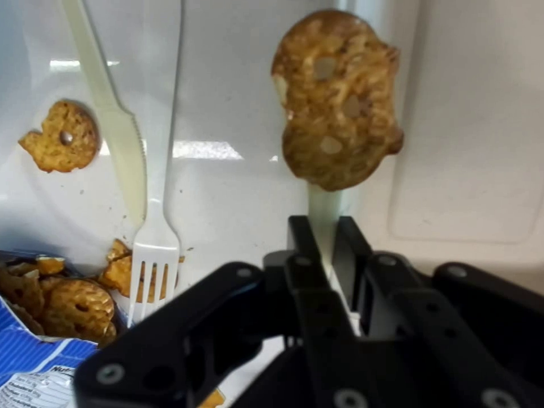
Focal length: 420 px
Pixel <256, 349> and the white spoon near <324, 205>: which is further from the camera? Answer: the white spoon near <324, 205>
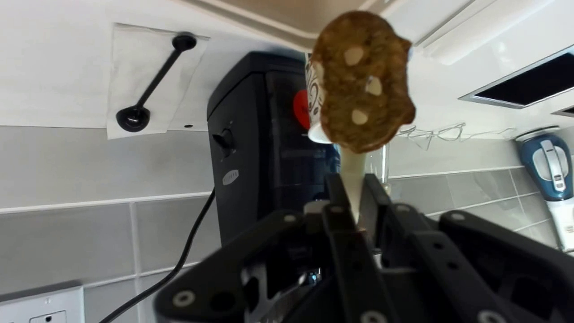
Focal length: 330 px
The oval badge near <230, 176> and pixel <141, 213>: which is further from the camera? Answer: pixel <141, 213>
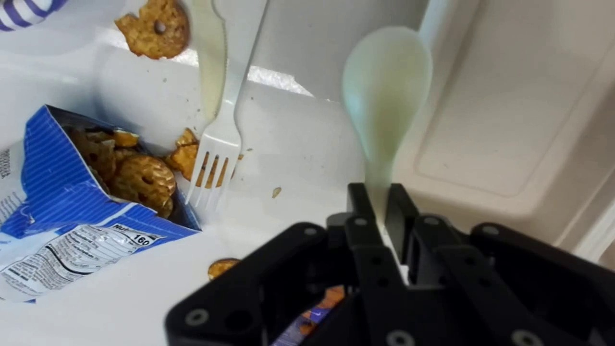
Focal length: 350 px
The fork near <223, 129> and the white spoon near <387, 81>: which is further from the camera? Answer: the fork
